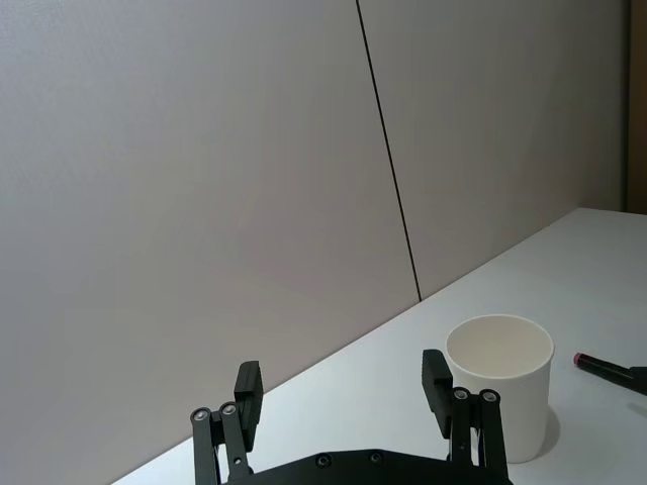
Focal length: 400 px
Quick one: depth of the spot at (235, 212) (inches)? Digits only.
18.2
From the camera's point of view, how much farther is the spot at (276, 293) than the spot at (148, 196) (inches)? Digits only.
3.7
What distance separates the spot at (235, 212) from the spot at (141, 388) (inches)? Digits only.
8.9
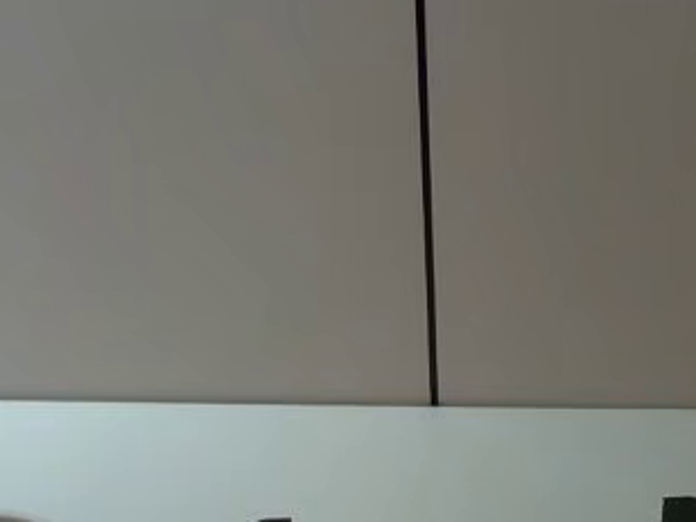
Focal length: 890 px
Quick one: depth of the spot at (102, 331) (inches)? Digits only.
19.8
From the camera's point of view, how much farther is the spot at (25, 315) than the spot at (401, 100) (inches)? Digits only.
3.6
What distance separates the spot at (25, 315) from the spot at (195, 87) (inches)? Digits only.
6.7
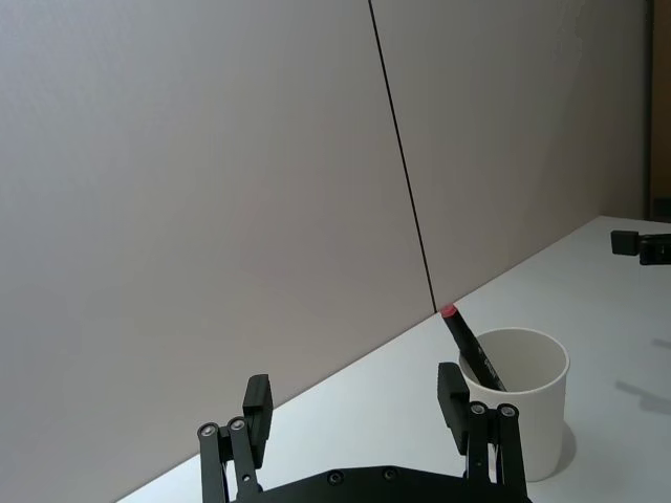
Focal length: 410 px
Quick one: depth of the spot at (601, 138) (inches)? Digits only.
29.3
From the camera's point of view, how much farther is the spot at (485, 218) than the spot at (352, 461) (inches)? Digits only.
9.2
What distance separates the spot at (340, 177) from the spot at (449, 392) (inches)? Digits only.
14.9
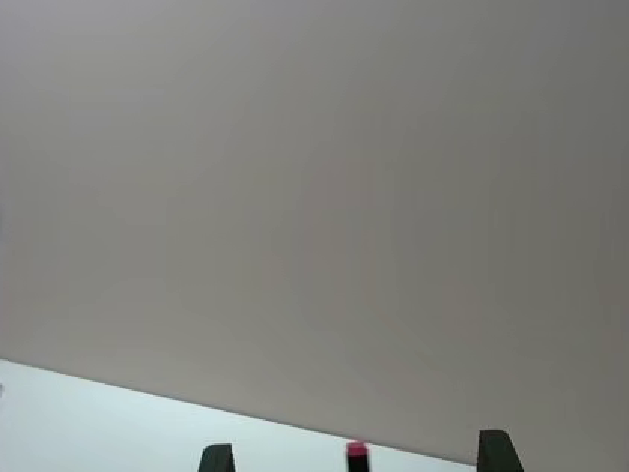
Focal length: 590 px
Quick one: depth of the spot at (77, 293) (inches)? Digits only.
29.8
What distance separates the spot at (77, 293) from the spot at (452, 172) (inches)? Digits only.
20.2
